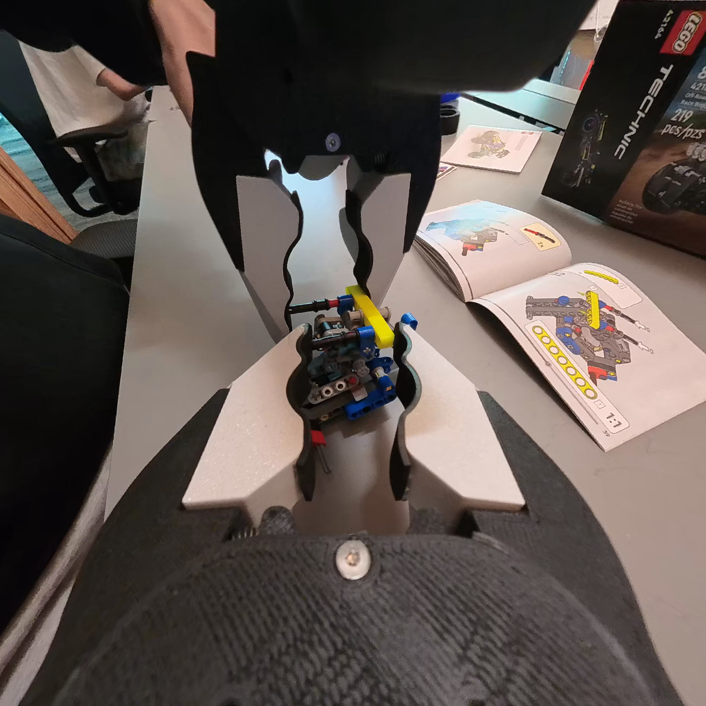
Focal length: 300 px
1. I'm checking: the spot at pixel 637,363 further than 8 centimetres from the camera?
Yep
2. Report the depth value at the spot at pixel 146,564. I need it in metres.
It's 0.052 metres away.
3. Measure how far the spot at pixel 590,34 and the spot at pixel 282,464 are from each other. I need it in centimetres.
~55.7 centimetres
